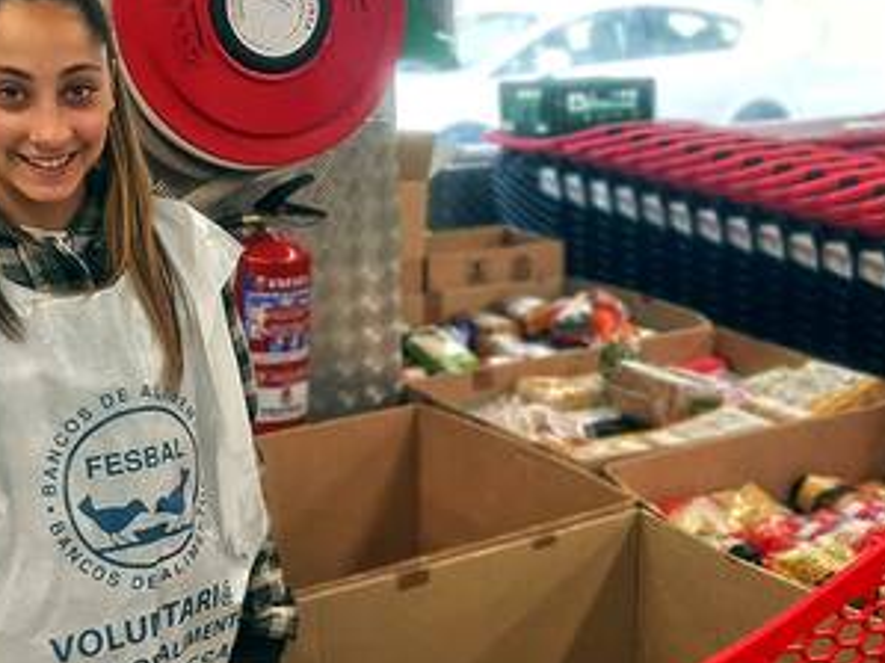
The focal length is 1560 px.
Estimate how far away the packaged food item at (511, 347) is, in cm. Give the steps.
Opposite edges: (480, 356), (551, 347)
True span ~ 14.6 cm
Apparent span = sqrt((551 - 480)**2 + (356 - 347)**2) = 72 px
Depth = focal length * true span / apparent span = 1560 * 14.6 / 72 = 316.3 cm
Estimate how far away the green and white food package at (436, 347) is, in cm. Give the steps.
Opposite edges: (403, 354), (475, 354)
True span ~ 14.1 cm
Apparent span = 475 - 403 = 72 px
Depth = focal length * true span / apparent span = 1560 * 14.1 / 72 = 305.5 cm
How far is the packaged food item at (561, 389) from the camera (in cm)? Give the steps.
Opposite edges: (517, 394), (606, 390)
True span ~ 16.5 cm
Apparent span = sqrt((606 - 517)**2 + (394 - 390)**2) = 89 px
Depth = focal length * true span / apparent span = 1560 * 16.5 / 89 = 289.2 cm
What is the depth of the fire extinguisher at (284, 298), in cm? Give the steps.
Opposite edges: (280, 180), (280, 425)
True span ~ 36.4 cm
Apparent span = 425 - 180 = 245 px
Depth = focal length * true span / apparent span = 1560 * 36.4 / 245 = 231.8 cm
